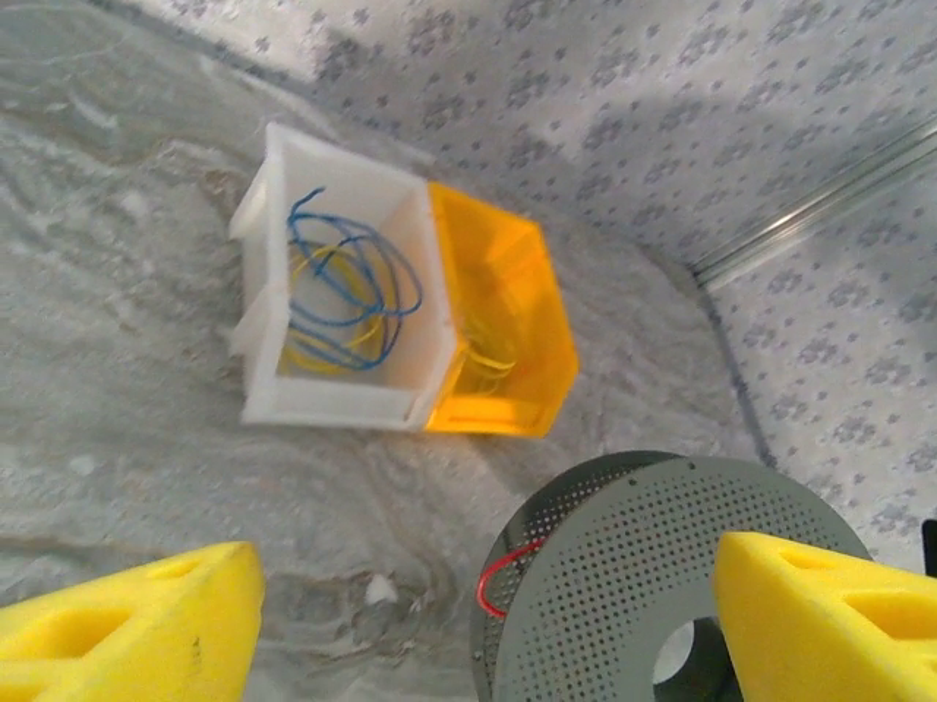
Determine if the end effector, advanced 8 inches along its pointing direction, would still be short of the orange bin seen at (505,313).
yes
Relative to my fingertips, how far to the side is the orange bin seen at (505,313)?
0.021 metres right
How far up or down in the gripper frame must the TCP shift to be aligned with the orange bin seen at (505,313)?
0.119 metres down
